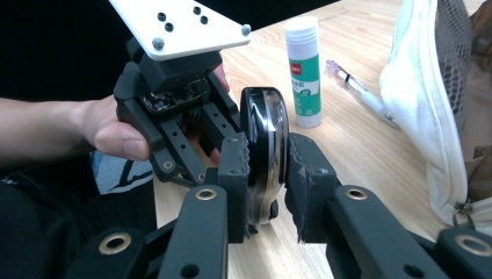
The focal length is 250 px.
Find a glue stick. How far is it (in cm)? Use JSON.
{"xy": [301, 27], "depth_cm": 19.0}
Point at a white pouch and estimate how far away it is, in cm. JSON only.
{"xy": [436, 74], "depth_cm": 11.3}
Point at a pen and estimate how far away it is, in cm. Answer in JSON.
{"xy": [333, 70], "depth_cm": 31.4}
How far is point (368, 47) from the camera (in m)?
0.346
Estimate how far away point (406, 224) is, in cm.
15.6
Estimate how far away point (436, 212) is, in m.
0.153
